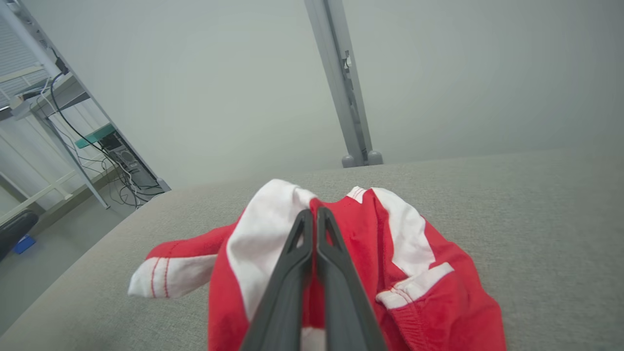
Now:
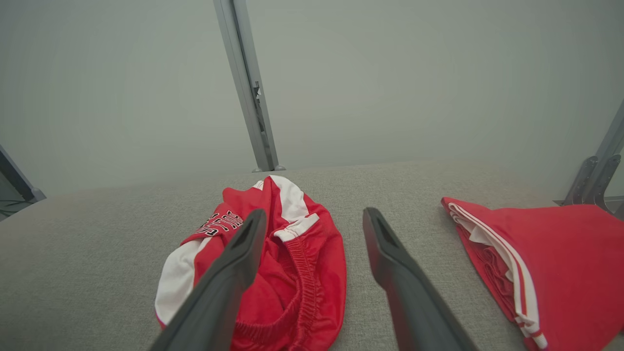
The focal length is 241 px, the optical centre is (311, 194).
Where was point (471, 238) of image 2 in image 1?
out of view
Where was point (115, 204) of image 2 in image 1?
[207, 208]
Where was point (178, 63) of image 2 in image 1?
[259, 44]
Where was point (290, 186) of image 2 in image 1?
[404, 210]
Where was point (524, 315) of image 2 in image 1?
out of view
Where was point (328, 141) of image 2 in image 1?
[440, 114]
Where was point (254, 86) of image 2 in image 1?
[343, 56]
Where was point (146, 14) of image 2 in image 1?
out of view
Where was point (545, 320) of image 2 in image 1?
out of view
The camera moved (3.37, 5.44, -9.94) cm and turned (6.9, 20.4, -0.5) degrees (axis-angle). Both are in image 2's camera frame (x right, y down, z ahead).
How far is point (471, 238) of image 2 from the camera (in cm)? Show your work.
Same point in image 1: out of view, so can't triangulate
Depth by eye ≈ 25.4 cm
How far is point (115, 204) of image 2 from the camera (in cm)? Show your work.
Same point in image 1: (207, 208)
Lens distortion: small
Without the rotation = (207, 208) rotated by (-6.9, -20.4, 0.5) degrees = (77, 244)
Disparity in y = 244 - 204 = 40 px
Pixels from centre = 244 - 194 = 50 px
Depth = (focal length * move down - pixels from centre * move ahead) / disparity = (241 * 5.44 - 50 * (-9.94)) / 40 = (1311.04 - (-497)) / 40 = 1808.04 / 40 = 45.2 cm
